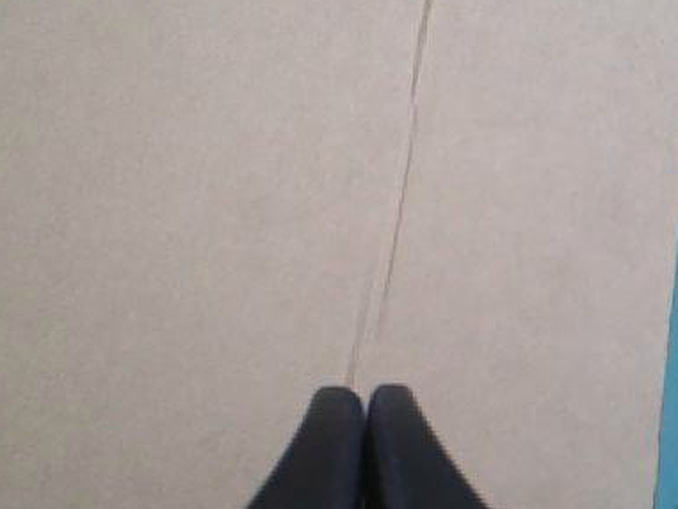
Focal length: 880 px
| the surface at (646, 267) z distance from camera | 12.0 in |
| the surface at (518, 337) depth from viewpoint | 11.7 in |
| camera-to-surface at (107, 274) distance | 11.7 in |
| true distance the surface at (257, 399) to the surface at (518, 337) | 3.5 in |
